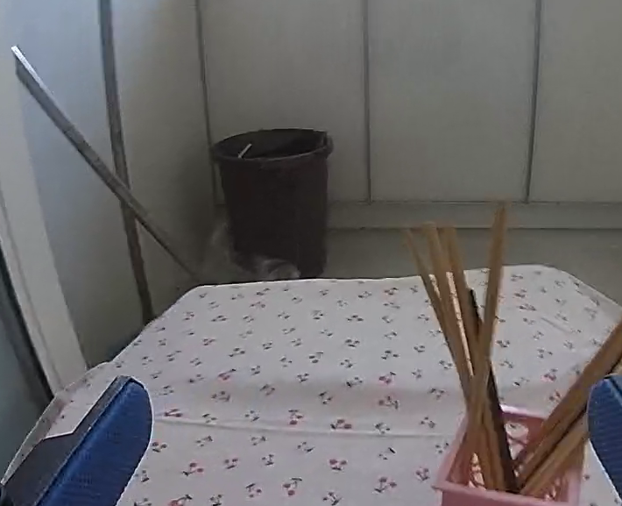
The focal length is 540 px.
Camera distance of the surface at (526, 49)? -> Around 112.0cm.
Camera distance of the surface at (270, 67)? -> Around 122.8cm.
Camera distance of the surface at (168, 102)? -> Around 108.0cm.
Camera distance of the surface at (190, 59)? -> Around 118.4cm.
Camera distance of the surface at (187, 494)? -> Around 38.1cm.
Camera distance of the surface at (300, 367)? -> Around 50.7cm.
